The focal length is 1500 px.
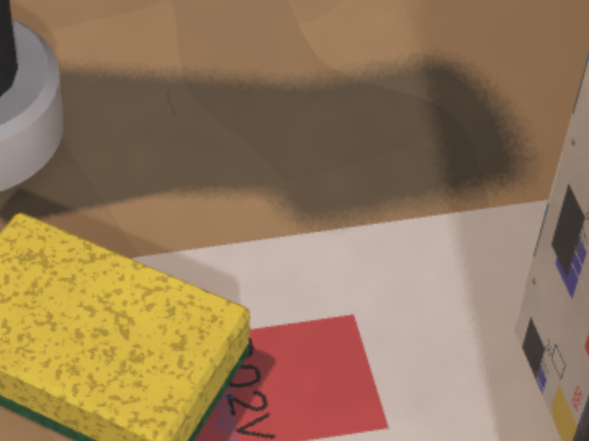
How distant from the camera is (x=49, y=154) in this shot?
586 millimetres

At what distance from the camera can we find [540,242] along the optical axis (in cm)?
50.9

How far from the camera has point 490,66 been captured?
0.639m

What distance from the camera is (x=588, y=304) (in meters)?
0.478

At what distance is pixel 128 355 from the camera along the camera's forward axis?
0.502 metres

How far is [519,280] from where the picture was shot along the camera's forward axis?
22.25 inches

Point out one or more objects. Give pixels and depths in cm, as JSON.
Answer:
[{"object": "sponge", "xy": [90, 343], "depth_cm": 50.4}]

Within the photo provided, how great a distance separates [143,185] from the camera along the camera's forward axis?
587mm
